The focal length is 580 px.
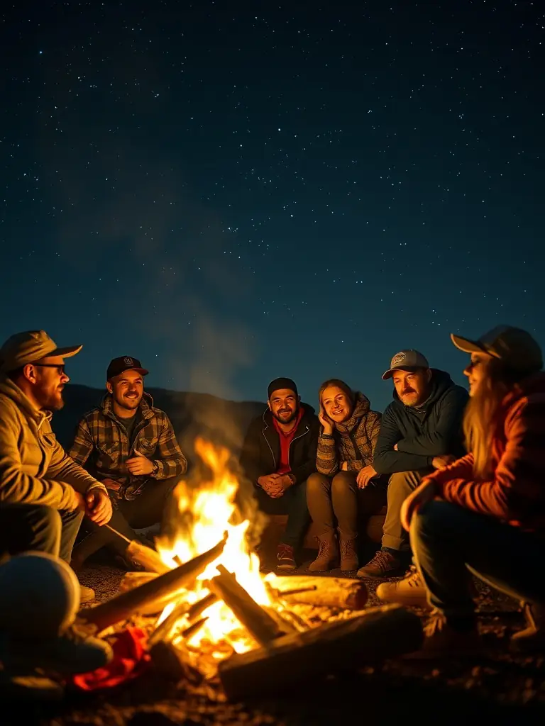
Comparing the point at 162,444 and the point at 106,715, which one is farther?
the point at 162,444

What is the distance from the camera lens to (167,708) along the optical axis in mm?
2721

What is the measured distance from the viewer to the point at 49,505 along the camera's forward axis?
12.9ft

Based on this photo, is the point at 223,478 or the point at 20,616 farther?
the point at 223,478

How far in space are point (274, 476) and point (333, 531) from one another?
93 cm

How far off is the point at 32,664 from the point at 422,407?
4387mm

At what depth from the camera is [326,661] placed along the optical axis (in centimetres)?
295

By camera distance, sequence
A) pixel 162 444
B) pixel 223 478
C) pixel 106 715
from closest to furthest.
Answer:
pixel 106 715
pixel 223 478
pixel 162 444

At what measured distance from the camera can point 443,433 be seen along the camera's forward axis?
5.87 m

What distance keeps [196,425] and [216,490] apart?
31.0m

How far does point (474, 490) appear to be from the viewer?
10.8 ft

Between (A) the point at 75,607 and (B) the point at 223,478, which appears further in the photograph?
(B) the point at 223,478

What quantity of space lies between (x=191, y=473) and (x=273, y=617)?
3362 mm

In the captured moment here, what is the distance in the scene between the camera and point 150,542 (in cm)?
666

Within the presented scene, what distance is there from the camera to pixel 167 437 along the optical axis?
6.93 metres

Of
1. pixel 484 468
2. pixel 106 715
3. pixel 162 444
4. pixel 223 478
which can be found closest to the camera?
pixel 106 715

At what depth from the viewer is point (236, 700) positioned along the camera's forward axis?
2.86 metres

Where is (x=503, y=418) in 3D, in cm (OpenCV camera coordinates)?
(134, 32, 336)

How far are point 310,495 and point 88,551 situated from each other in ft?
8.15

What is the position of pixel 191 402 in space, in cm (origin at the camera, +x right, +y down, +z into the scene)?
(-607, 297, 4362)

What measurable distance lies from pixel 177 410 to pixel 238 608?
1423 inches

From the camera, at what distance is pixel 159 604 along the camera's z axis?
4090 mm

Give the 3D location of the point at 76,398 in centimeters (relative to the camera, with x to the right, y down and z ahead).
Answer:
(-1332, 239, 3944)
